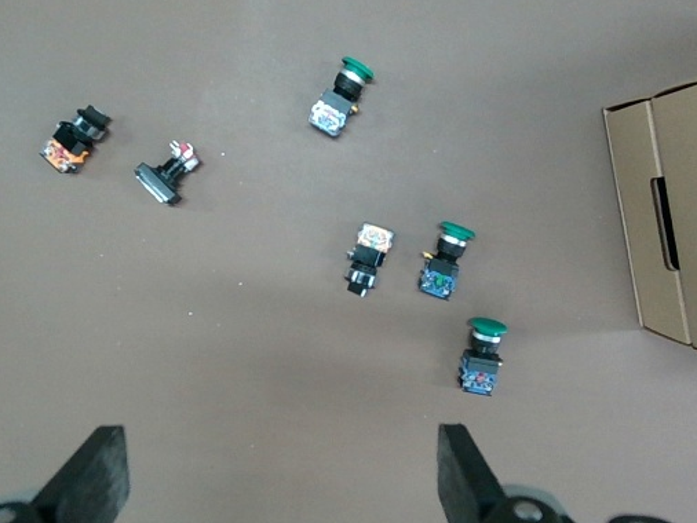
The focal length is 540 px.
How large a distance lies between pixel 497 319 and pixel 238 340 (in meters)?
0.290

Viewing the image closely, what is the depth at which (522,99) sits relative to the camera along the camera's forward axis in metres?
0.572

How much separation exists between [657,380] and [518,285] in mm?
188

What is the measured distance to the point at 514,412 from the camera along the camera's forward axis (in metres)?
0.612

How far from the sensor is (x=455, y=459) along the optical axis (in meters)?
0.132

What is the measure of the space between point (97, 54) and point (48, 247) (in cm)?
22.4

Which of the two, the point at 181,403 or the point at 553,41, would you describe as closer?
the point at 553,41

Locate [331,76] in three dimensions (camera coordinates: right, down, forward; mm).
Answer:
(-19, -199, 568)

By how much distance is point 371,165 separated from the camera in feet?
1.900

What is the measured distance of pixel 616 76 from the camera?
57.0 centimetres

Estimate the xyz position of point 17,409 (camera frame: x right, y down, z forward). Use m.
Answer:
(-0.394, 0.177, 0.611)

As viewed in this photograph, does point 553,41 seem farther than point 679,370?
No

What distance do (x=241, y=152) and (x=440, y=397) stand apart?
1.154 ft

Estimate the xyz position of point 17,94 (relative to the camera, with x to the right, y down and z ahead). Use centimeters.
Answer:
(-37.1, -18.8, 56.8)

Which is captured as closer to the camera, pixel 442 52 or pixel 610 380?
pixel 442 52

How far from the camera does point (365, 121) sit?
1.882 ft

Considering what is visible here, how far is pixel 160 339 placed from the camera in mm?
601

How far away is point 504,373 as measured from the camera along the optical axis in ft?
1.989

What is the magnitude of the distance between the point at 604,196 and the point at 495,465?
323mm

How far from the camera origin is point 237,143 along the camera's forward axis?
0.576 metres
